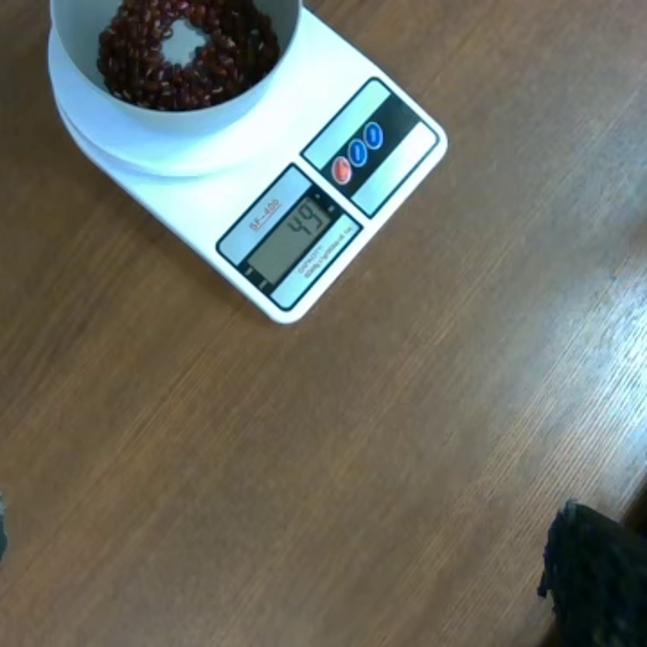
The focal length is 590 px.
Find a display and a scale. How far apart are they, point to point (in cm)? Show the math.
Display: at (306, 223), depth: about 33.2 cm
Scale: at (274, 191), depth: about 33.0 cm
Difference in the image plane: about 2.6 cm
Depth difference = 33.2 - 33.0 = 0.2 cm
Distance = sqrt(difference in the image plane^2 + depth difference^2) = sqrt(2.6^2 + 0.2^2) = 2.6 cm
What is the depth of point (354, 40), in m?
0.372
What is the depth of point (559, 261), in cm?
35.5
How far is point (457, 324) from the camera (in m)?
0.346
